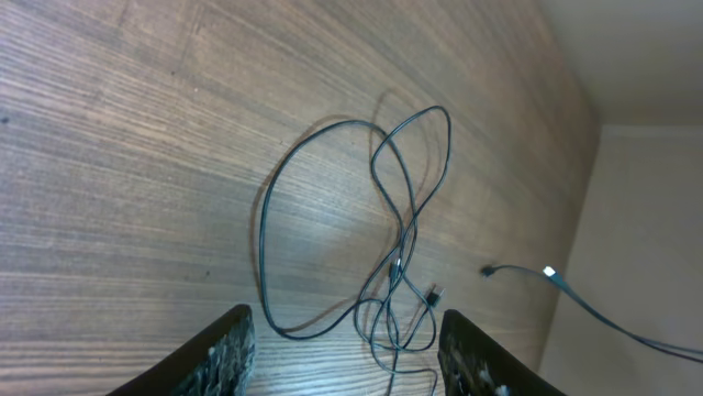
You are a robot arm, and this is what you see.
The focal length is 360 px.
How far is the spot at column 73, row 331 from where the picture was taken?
I'd say 21.0 centimeters.
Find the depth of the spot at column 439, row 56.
40.0 centimeters.
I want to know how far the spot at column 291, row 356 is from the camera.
32.6 centimeters.
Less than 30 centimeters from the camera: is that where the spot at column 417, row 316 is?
Nope.
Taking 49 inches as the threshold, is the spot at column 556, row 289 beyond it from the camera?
Nope.
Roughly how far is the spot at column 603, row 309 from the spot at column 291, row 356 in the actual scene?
It comes to 79.2 centimeters.
